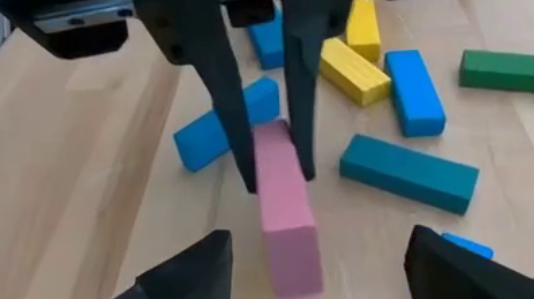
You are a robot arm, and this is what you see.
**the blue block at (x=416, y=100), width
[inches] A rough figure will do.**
About 1 inch.

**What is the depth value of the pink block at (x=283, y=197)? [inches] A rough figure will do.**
About 5 inches.

